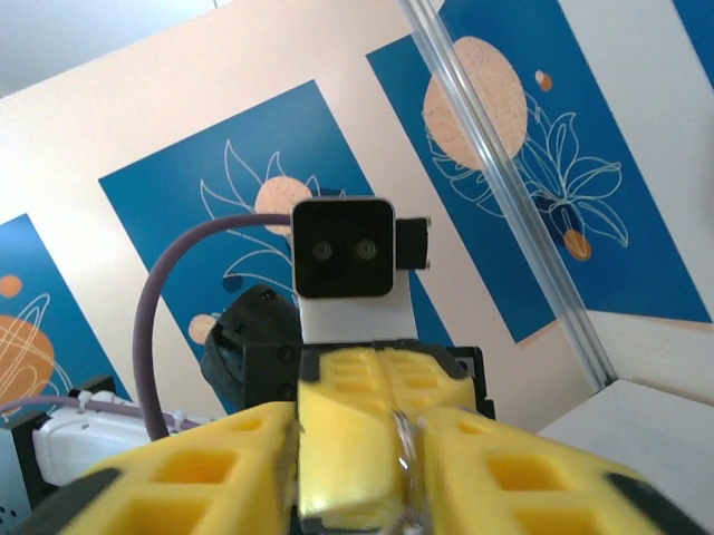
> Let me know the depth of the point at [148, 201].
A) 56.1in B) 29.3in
B
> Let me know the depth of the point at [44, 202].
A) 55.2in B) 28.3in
B
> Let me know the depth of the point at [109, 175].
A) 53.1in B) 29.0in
B
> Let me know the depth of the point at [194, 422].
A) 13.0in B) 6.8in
A
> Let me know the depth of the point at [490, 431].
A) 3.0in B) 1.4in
A
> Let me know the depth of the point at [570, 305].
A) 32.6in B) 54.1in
A
